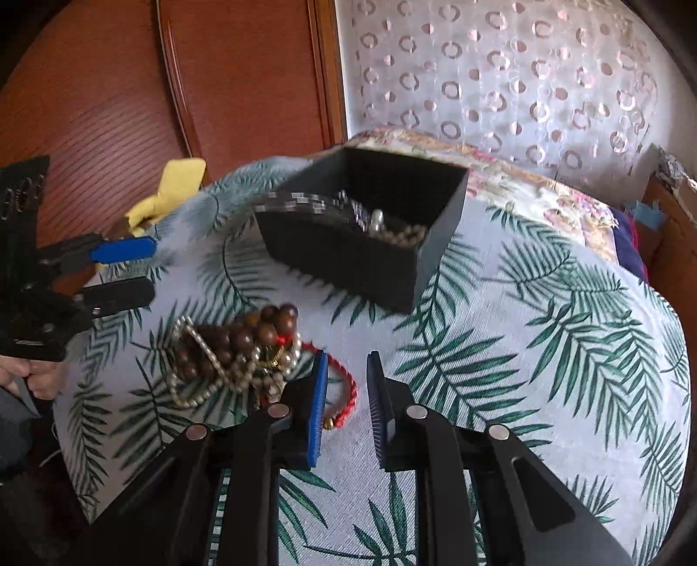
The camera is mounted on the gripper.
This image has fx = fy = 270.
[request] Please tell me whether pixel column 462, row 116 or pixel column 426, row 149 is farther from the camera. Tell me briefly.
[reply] Pixel column 462, row 116, by depth.
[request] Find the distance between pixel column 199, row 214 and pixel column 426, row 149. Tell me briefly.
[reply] ~113.9 centimeters
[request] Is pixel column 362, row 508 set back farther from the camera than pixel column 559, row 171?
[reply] Nope
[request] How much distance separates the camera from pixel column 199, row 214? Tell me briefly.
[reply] I'd estimate 30.4 centimeters.
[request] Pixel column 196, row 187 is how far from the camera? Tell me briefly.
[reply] Approximately 55.5 centimeters.
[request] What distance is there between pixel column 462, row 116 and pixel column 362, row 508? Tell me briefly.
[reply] Around 210.1 centimeters.
